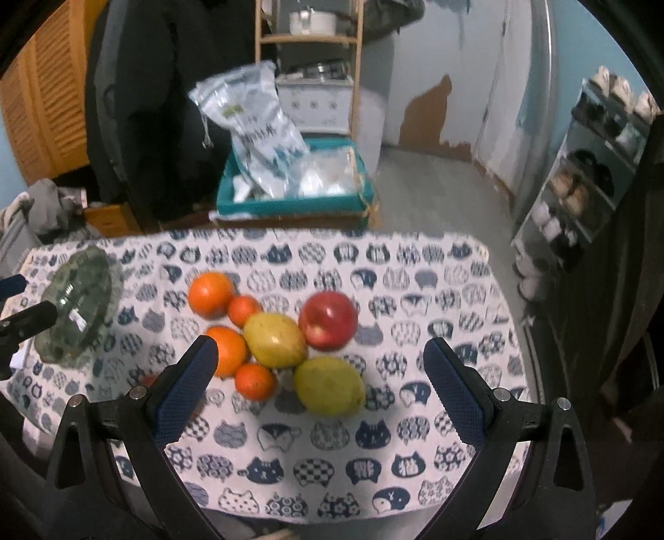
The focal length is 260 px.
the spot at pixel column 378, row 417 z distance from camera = 26 cm
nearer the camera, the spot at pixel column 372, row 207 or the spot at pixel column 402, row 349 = the spot at pixel column 402, row 349
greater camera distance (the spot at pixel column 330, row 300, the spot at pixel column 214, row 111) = the spot at pixel column 214, row 111
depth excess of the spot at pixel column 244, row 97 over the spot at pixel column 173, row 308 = 16 cm
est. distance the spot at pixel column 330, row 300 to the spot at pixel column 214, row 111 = 47 cm
